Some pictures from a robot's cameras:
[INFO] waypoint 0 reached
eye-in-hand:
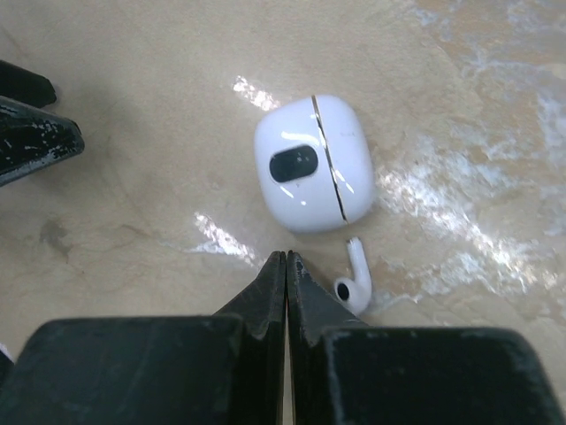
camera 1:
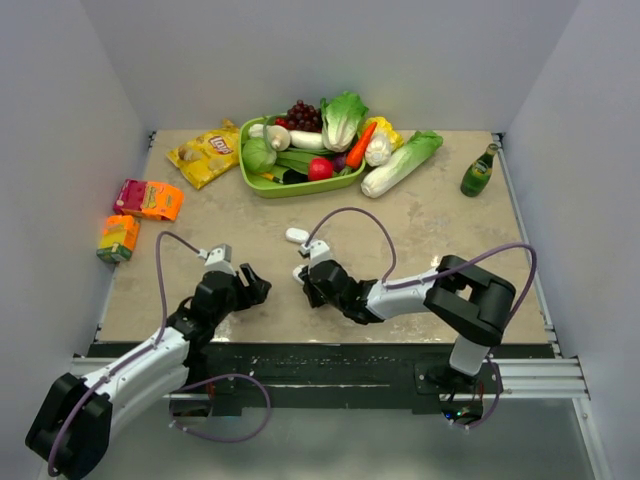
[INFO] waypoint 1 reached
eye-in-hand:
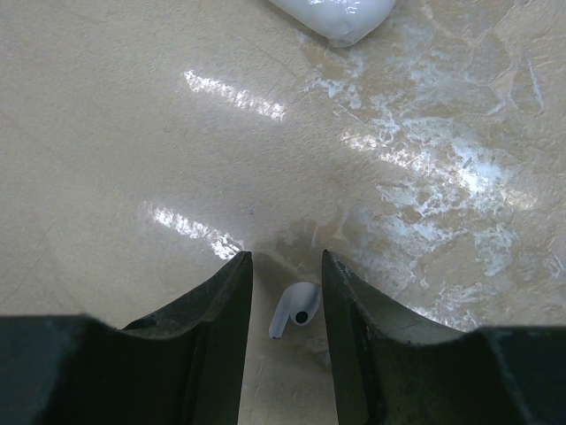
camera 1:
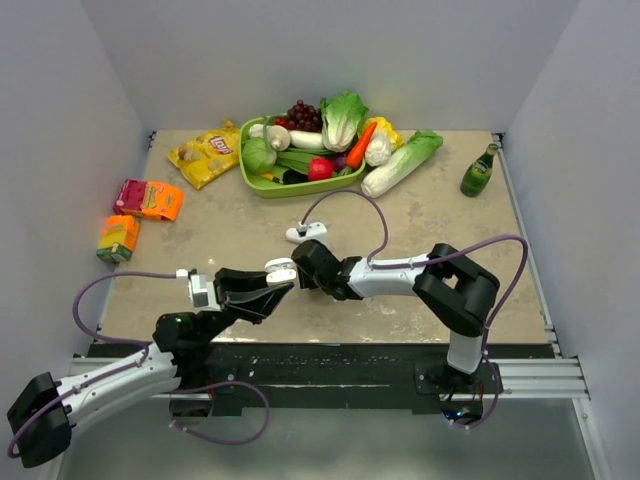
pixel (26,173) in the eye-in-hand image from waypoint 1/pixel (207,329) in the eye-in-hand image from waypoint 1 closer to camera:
pixel (207,329) in the eye-in-hand image from waypoint 1
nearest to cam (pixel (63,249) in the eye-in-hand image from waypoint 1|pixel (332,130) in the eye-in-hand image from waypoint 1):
pixel (332,130) in the eye-in-hand image from waypoint 1
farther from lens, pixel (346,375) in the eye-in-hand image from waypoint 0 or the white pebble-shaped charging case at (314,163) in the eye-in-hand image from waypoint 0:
the white pebble-shaped charging case at (314,163) in the eye-in-hand image from waypoint 0
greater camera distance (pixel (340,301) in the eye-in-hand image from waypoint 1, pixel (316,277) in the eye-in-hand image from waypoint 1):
pixel (316,277) in the eye-in-hand image from waypoint 1
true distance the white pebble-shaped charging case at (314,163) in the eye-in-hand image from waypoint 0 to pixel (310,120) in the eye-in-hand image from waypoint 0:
1.6 cm
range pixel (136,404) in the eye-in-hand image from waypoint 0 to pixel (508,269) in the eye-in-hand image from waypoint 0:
14.7 cm
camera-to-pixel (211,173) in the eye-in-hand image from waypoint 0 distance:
16.4 cm
